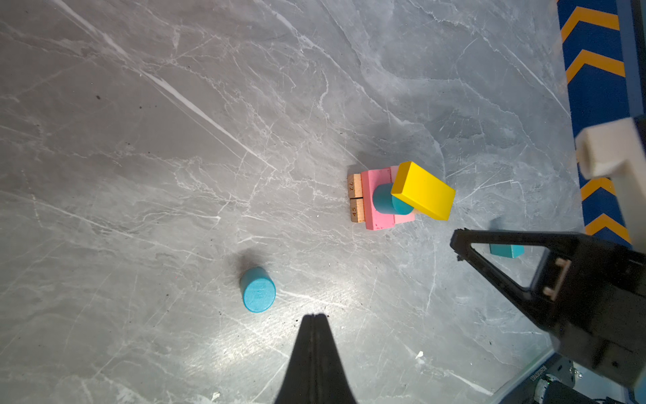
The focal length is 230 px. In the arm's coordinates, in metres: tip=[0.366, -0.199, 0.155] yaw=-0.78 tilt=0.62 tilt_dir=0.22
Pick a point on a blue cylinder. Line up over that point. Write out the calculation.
Blue cylinder: pixel (256, 283)
Where the gripper would land: (260, 260)
Offset right in the picture ≈ -0.009 m
Offset up in the picture ≈ -0.013 m
Picture right, in the arm's axes = (cos(yaw), sin(yaw)) = (cos(-0.78), sin(-0.78)) = (0.711, -0.703)
Picture up, in the arm's axes = (-sin(yaw), cos(yaw)) = (0.703, 0.711)
Move = offset right × picture right + offset up × picture up = -0.009 × (0.711, -0.703) + (-0.013) × (0.703, 0.711) = (-0.016, -0.003) m
New position = tip + move = (0.366, -0.199) + (-0.016, -0.003) = (0.350, -0.202) m
Distance to move = √((-0.016)² + (-0.003)²) = 0.016 m
Lined up before moving (within 0.02 m)? 0.016 < 0.02, so yes
